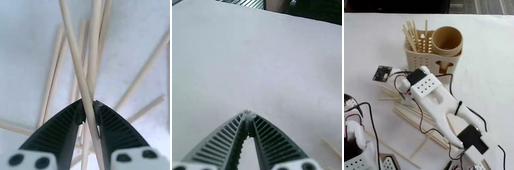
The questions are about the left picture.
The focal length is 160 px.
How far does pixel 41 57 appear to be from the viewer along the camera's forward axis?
17.6 centimetres

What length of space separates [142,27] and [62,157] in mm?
149

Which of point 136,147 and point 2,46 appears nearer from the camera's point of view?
point 136,147

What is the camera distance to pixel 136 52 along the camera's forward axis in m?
0.177

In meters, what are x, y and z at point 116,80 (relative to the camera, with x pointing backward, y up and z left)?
(-0.188, 0.005, -0.037)

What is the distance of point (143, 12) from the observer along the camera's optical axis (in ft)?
0.534

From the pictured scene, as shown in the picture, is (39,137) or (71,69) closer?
(39,137)

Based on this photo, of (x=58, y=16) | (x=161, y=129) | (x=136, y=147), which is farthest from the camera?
(x=161, y=129)

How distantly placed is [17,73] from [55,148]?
121 millimetres

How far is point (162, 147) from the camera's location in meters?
0.223

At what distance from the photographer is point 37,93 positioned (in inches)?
7.52

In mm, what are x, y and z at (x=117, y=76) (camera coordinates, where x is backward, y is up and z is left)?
(-186, 10, -38)

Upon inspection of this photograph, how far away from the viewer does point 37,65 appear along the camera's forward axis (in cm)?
17.9

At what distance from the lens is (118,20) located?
0.165m

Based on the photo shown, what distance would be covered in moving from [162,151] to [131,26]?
178mm

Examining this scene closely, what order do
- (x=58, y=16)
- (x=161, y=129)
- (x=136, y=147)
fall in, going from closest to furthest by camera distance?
(x=136, y=147), (x=58, y=16), (x=161, y=129)

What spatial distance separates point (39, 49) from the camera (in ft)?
0.569

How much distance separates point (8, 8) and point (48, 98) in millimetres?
102

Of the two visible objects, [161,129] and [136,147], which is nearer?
[136,147]

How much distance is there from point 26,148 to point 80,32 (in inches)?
4.88

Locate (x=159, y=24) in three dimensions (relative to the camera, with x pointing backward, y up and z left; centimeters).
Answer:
(-16.7, 6.4, -7.9)

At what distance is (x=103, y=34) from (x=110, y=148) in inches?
4.77

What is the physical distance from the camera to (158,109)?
7.96 inches
